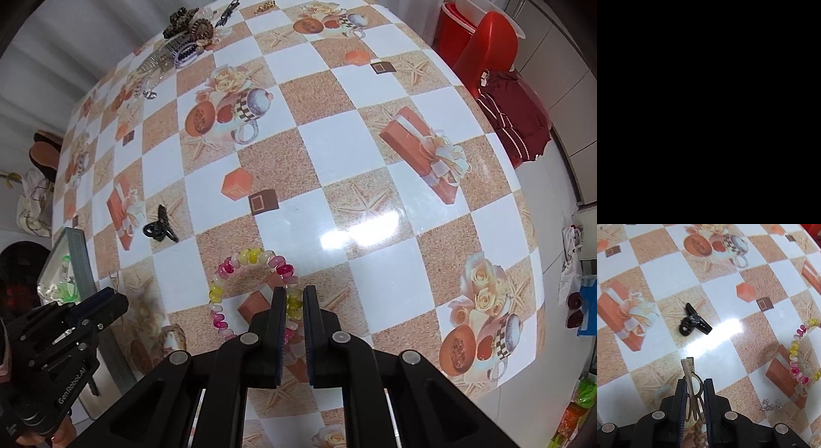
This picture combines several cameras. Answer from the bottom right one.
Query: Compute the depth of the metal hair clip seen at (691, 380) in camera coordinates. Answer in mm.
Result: Approx. 119 mm.
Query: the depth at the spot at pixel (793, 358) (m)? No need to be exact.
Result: Approx. 0.15 m.
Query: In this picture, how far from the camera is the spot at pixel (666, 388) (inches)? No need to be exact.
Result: Approx. 7 in.
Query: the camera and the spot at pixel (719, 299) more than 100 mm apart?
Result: Yes.
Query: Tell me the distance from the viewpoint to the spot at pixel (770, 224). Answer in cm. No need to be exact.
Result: Approx. 28 cm.
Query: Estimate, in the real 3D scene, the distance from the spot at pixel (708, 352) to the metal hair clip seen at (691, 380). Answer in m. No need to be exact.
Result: Approx. 0.08 m.
